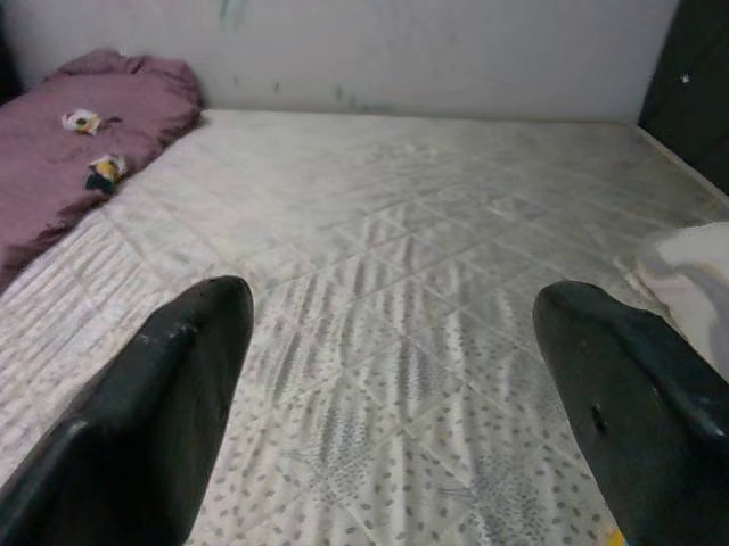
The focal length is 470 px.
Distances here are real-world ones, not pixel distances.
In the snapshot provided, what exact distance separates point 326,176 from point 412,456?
68.0 cm

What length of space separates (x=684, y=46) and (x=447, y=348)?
3.402 ft

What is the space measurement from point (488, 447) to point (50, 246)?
756 mm

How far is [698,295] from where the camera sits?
0.563 meters

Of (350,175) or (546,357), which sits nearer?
(546,357)

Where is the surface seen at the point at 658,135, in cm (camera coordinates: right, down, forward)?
(73.7, -34.4, 117.0)

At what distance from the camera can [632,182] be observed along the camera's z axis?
3.243ft

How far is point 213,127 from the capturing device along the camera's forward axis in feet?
4.130

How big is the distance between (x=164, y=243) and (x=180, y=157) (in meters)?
0.393

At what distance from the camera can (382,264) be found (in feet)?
2.403

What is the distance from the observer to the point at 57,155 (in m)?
1.025

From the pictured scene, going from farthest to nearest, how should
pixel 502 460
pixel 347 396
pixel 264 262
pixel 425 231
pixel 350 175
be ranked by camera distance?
pixel 350 175 > pixel 425 231 > pixel 264 262 > pixel 347 396 > pixel 502 460

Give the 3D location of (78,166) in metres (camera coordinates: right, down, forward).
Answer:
(-0.603, -0.217, 0.955)

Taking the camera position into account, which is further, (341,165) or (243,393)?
(341,165)

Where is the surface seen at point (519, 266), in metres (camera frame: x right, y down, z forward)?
(0.239, -0.007, 0.732)

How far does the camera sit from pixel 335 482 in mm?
434

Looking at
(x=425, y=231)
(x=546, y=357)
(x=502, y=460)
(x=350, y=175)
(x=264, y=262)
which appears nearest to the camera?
(x=546, y=357)

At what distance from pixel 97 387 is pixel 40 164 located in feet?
3.825

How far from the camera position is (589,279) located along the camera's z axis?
70.7 cm

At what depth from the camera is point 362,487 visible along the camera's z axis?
431mm

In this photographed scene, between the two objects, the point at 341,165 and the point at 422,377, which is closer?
the point at 422,377

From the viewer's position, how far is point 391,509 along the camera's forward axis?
41.4cm

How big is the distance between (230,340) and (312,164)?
100.6cm
